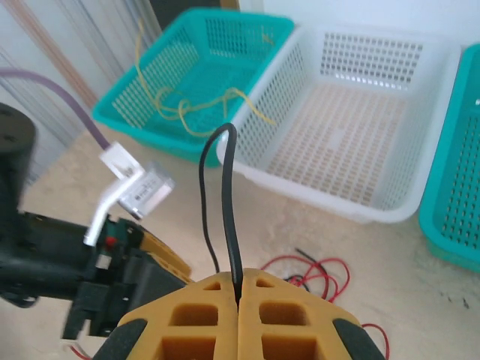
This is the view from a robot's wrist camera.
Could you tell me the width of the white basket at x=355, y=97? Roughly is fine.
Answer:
27 cm
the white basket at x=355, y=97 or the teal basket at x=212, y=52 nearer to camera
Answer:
the white basket
